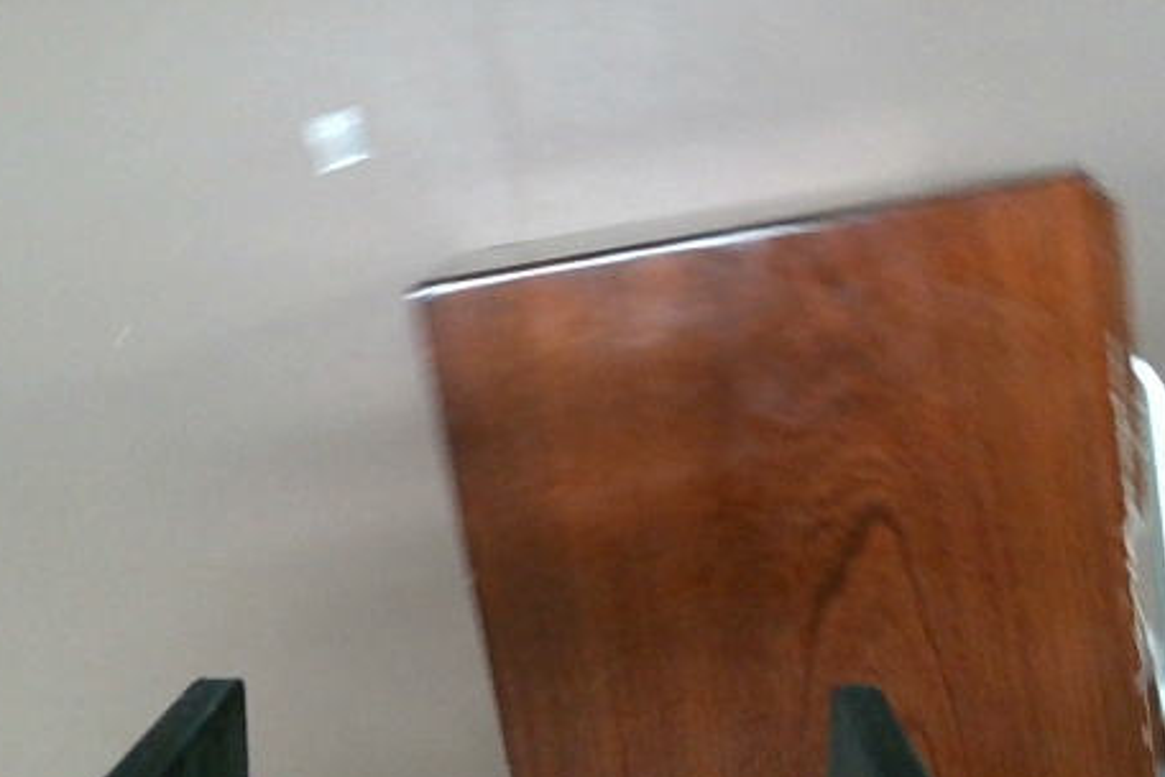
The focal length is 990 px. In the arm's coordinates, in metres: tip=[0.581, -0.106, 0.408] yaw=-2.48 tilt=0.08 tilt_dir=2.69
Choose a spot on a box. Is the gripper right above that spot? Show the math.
Box: pixel (798, 578)
Spot straight below the gripper: (556, 415)
Offset right in the picture ≈ 0.090 m
Offset up in the picture ≈ -0.066 m
Picture right, in the arm's axes = (cos(yaw), sin(yaw)) = (cos(-2.48), sin(-2.48)) = (-0.789, -0.614)
Picture up, in the arm's axes = (-sin(yaw), cos(yaw)) = (0.614, -0.789)
Move = offset right · picture right + offset up · picture up = 0.090 · (-0.789, -0.614) + (-0.066) · (0.614, -0.789) = (-0.112, -0.003) m
Goal = tip + move = (0.581, -0.106) + (-0.112, -0.003) = (0.469, -0.109) m
Length of the move = √((-0.112)² + (-0.003)²) = 0.112 m
Lined up (within 0.02 m)? 0.112 ≥ 0.02, so no
